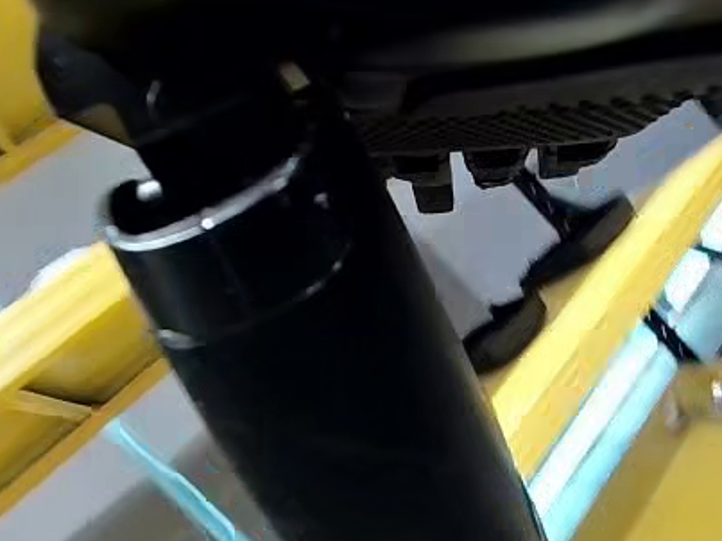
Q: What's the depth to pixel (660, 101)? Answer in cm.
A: 6.3 centimetres.
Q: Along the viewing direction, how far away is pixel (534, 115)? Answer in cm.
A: 6.6 centimetres.
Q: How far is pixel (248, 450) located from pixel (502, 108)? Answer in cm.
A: 5.1 centimetres.
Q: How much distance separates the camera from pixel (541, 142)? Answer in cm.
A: 7.5 centimetres.
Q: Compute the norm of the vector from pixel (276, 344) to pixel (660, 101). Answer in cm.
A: 5.5 centimetres.
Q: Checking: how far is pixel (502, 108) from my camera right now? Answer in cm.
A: 6.3 centimetres.
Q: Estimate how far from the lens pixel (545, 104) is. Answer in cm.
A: 6.2 centimetres.
